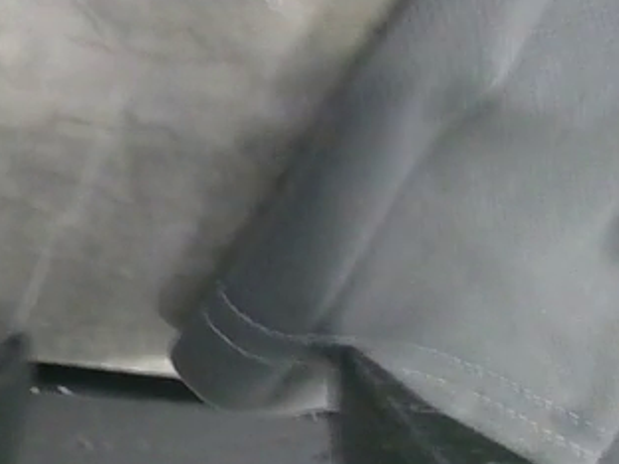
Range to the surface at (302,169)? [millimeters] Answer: ~136 mm.
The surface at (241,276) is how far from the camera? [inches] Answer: ~5.8 in.
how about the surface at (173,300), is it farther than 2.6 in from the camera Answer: Yes.
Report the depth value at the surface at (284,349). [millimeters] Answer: ~155 mm.
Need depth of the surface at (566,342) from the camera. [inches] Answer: ~7.7 in.
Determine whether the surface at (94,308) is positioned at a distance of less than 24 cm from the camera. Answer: Yes.
